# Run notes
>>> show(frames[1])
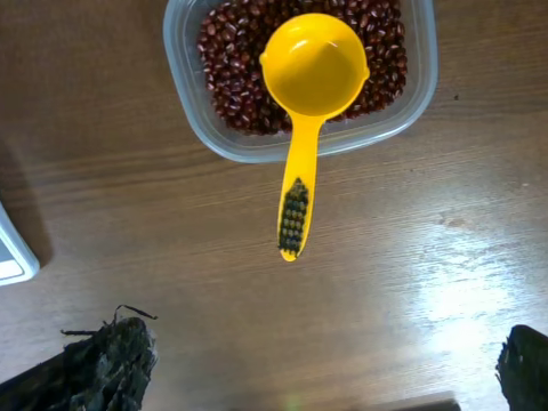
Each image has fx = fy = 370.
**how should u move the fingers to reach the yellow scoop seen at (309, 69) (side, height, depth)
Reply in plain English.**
0.01 m left, 0.05 m up and 0.18 m forward from the fingertips.

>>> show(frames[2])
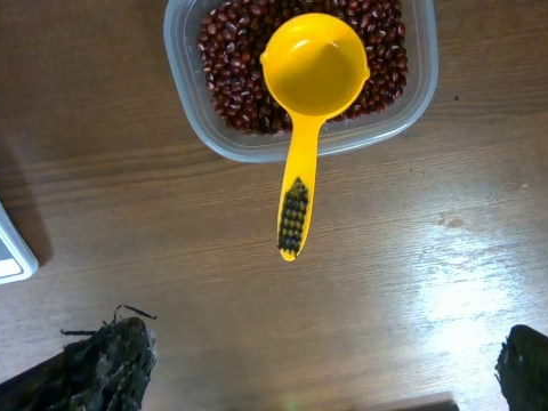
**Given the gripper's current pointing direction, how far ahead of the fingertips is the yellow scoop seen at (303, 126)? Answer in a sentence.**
It's 0.16 m.

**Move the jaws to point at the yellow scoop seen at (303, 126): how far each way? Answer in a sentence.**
Move 0.02 m left and 0.02 m up to align with the yellow scoop seen at (303, 126).

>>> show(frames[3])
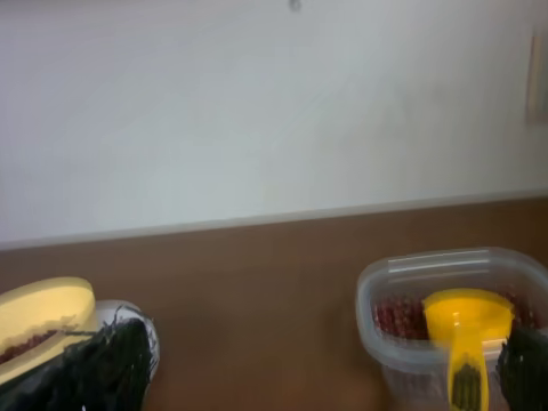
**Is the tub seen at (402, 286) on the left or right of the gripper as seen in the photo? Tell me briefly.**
Right, that's it.

